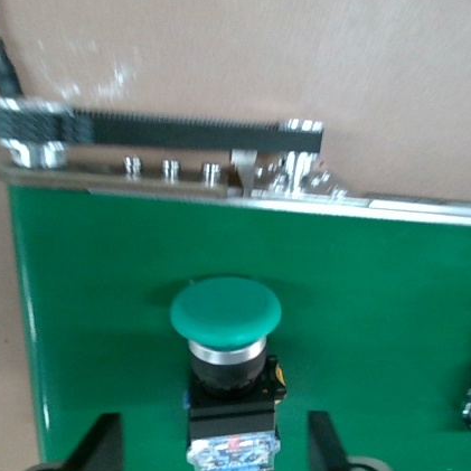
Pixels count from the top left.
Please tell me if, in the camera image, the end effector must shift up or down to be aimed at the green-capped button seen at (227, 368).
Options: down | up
up
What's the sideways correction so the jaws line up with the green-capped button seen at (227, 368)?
0.005 m right
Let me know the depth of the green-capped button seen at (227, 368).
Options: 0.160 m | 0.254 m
0.160 m
